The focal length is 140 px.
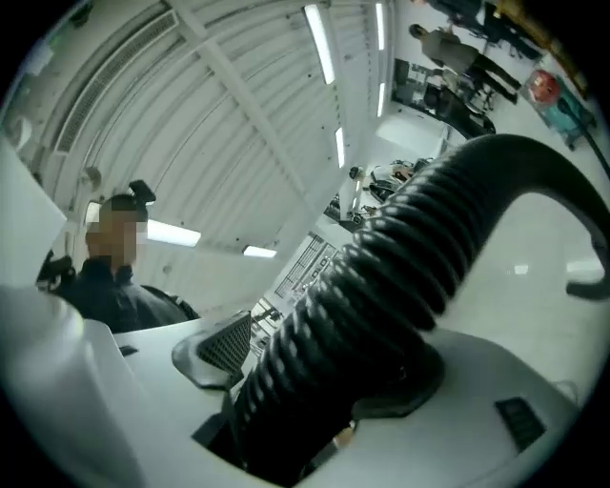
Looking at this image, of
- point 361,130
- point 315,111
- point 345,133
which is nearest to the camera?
point 315,111

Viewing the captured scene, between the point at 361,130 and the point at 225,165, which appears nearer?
the point at 225,165

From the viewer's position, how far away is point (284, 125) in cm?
201.7

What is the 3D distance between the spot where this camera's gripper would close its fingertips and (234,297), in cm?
430.8

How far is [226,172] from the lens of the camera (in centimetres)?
177.5

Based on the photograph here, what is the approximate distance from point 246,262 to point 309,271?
2.058 metres

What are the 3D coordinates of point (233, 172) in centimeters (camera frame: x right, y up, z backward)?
(-100.2, 97.3, -186.2)

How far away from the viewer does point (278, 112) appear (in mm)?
1785

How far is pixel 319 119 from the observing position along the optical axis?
2501 millimetres

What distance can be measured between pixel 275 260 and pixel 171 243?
10.572ft

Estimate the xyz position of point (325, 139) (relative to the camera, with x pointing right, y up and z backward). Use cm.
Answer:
(56.3, 243.5, -305.4)

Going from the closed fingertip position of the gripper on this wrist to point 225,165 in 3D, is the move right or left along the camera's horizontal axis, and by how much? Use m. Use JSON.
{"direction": "left", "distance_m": 1.037}

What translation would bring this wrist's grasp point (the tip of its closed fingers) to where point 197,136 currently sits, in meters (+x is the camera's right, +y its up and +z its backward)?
(-1.158, 1.207, -1.080)

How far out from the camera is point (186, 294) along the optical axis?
222.7 centimetres

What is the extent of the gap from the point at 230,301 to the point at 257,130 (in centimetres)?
396.6

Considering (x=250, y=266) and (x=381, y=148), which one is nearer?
(x=250, y=266)

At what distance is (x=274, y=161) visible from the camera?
234.9cm

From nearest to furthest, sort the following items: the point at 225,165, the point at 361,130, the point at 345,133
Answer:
the point at 225,165 < the point at 345,133 < the point at 361,130

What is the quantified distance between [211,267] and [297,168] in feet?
8.846

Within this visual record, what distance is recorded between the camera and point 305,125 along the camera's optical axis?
234.5 centimetres

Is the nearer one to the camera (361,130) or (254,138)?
(254,138)

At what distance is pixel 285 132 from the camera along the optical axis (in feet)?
6.963

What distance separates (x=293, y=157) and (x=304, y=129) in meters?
0.613

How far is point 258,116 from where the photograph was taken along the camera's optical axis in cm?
145.0

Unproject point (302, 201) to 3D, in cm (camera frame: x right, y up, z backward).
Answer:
(1.0, 104.4, -382.3)

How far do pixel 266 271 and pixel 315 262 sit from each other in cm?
156.5

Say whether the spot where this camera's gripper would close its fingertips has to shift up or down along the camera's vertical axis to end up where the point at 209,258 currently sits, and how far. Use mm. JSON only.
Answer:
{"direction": "down", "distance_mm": 284}
